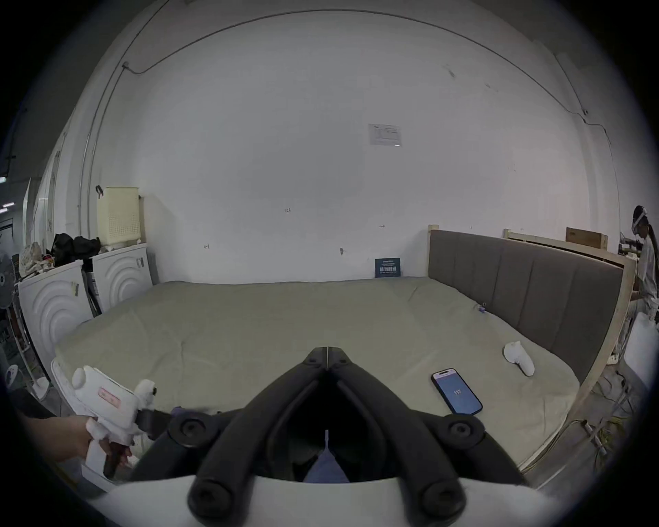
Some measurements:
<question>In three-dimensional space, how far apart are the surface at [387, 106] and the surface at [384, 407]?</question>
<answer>1.602 m</answer>
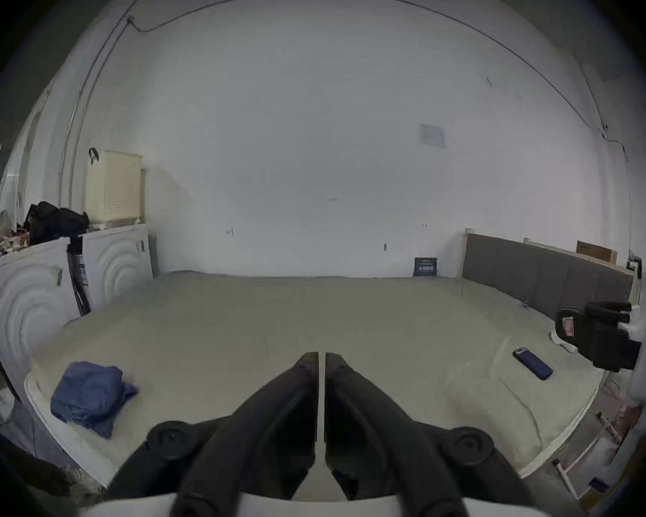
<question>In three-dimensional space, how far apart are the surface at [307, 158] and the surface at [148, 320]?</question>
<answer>1.162 m</answer>
